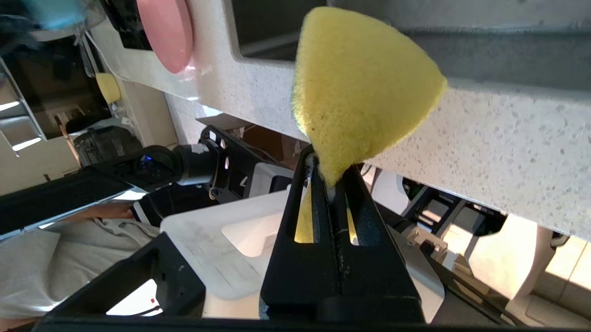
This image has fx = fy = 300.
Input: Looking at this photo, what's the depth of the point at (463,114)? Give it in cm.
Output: 24.1 centimetres
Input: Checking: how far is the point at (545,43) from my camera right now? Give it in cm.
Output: 30.1 centimetres
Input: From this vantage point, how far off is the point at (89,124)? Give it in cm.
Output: 123.1 centimetres
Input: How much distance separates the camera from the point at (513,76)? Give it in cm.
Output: 23.3 centimetres
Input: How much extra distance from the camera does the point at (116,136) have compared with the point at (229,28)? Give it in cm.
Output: 73.1 centimetres
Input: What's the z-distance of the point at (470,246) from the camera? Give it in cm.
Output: 100.8 centimetres
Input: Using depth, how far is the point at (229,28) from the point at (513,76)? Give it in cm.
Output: 37.6 centimetres
